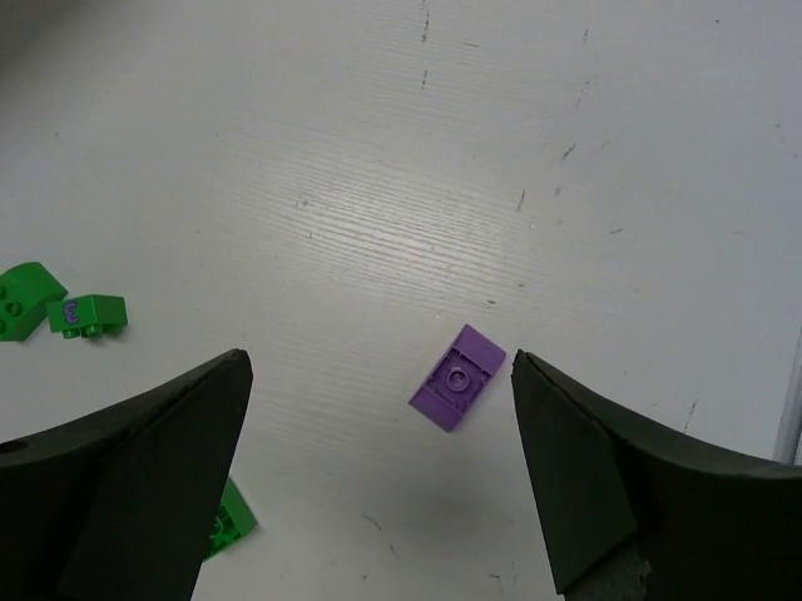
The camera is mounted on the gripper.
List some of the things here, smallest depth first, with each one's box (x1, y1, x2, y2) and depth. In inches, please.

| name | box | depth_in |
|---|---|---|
| purple toy brick | [410, 324, 506, 432] | 11.9 |
| green toy brick | [46, 294, 128, 339] | 12.0 |
| green toy brick | [0, 262, 68, 342] | 12.7 |

